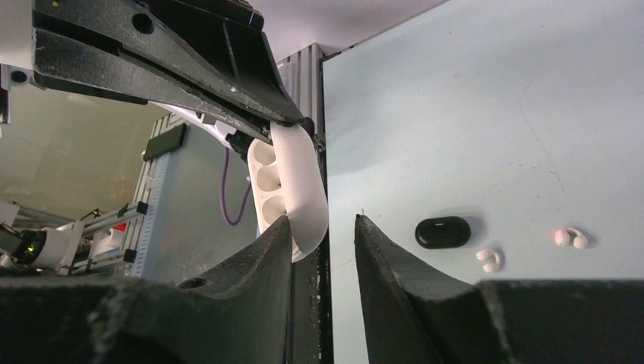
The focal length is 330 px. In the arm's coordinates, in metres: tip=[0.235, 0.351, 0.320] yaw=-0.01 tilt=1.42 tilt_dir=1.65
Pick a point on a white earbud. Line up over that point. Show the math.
White earbud: pixel (486, 253)
Spot straight below the gripper: (323, 220)
Gap right in the picture ≈ 0.053 m
Gap up in the picture ≈ 0.057 m (measured parallel to the ground, though from here the point appears below the landing spot)
Picture right, in the arm's axes = (cos(yaw), sin(yaw)) = (cos(-0.01), sin(-0.01)) = (1.000, -0.010)
Picture up, in the arm's axes = (-sin(yaw), cos(yaw)) = (0.010, 1.000)
Move = gap right × picture right + gap up × picture up = 0.053 × (1.000, -0.010) + 0.057 × (0.010, 1.000) = (0.054, 0.056) m
Goal = tip + move = (0.235, 0.351) + (0.054, 0.056) = (0.289, 0.407) m
Length of the move = √(0.054² + 0.056²) = 0.078 m
Lined up before the move (within 0.02 m)? 0.078 ≥ 0.02, so no
